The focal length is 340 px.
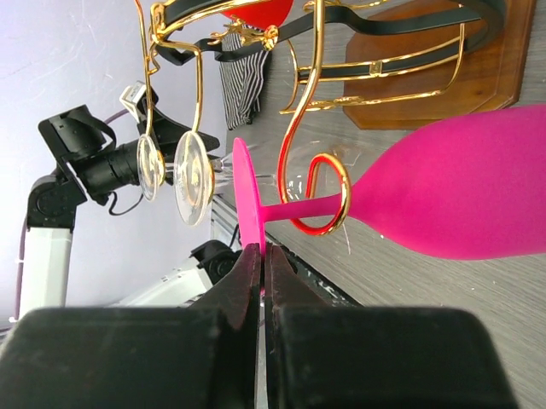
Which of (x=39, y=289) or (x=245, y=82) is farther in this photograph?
(x=245, y=82)

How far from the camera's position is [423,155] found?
149mm

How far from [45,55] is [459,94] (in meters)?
0.728

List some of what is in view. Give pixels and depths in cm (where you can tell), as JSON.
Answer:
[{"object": "rack", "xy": [376, 68], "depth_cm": 37.6}, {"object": "pink wine glass", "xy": [461, 195]}]

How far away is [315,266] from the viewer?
22.58 inches

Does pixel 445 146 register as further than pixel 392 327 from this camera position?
Yes

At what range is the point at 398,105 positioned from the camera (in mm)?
384

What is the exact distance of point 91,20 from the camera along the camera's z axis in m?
0.667

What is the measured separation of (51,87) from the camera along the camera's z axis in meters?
0.672

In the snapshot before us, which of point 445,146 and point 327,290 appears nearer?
point 445,146

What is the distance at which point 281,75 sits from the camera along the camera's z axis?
1.984 ft

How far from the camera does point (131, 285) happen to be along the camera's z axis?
910 millimetres

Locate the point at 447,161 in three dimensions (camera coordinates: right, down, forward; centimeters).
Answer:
(7.7, -2.0, 14.4)

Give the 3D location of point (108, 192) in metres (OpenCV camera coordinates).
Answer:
(-0.240, -0.023, 0.501)

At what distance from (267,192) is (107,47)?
0.456m

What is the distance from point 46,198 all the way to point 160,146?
0.166 m

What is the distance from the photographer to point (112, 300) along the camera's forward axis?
0.895 m

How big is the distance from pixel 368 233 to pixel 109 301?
0.744m
